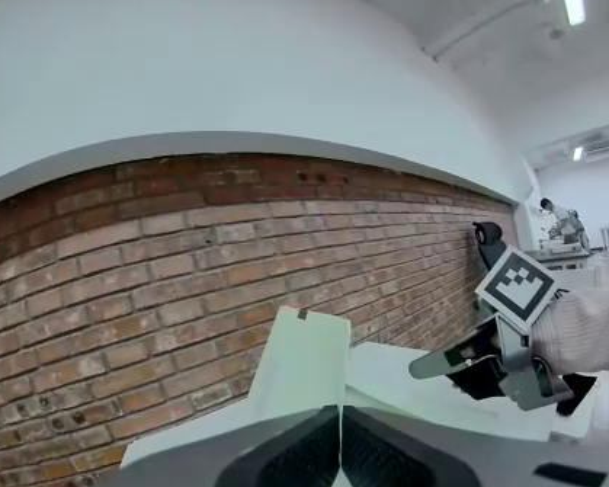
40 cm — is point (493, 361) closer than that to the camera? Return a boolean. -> true
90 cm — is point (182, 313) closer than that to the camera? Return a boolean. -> true
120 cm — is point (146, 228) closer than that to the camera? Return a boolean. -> true
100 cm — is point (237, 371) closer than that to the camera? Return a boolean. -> true
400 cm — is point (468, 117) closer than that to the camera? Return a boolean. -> true
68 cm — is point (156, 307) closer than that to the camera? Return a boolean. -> true
